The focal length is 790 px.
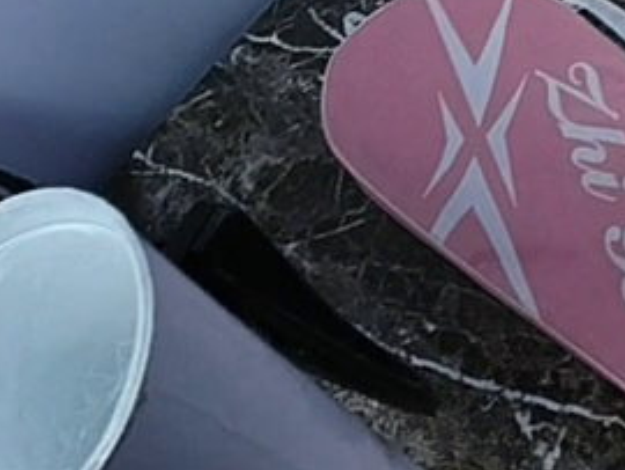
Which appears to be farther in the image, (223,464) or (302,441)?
(302,441)

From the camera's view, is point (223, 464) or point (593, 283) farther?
point (593, 283)

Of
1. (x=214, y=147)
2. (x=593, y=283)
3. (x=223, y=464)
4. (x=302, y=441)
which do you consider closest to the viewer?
(x=223, y=464)

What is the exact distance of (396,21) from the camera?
0.662 m

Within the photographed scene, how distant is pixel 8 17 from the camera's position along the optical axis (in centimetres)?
65.6

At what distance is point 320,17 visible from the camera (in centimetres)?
73.4

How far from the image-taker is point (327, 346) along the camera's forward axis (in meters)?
0.228

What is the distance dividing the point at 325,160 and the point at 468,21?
0.165m

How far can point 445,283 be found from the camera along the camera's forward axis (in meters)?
0.541

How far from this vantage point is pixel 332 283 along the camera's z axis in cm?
58.2

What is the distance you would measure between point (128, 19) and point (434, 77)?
0.311m

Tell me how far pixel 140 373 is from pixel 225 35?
0.754m

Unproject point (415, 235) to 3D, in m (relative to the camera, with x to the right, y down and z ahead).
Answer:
(0.074, 0.000, 0.569)

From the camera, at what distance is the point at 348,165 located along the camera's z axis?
23.95 inches

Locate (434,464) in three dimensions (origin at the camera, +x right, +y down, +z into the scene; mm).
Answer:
(76, 144, 481)

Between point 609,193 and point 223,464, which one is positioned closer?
point 223,464

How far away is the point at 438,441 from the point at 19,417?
1.276 feet

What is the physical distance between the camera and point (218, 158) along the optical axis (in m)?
0.696

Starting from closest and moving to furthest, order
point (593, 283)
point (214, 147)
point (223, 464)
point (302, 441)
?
point (223, 464) < point (302, 441) < point (593, 283) < point (214, 147)

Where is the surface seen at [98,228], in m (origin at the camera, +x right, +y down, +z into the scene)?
(-0.036, -0.001, 0.130)

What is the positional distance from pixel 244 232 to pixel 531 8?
453mm

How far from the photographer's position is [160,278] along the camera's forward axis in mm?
120

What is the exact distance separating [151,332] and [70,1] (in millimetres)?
651
